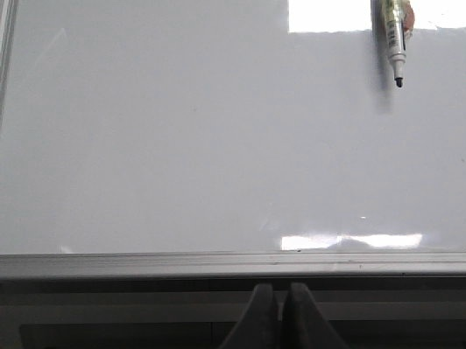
- After a 20 centimetres push forward along its pointing axis, is the end effector still shy of the marker at pixel (398,52)? Write 1 for yes and 0 for no.
- 1
- How much lateral travel brings the tool tip in line with the marker at pixel (398,52)?
- 9.9 centimetres to the right
- camera image wise should i go up or down to be aiming at the marker at pixel (398,52)
- Up
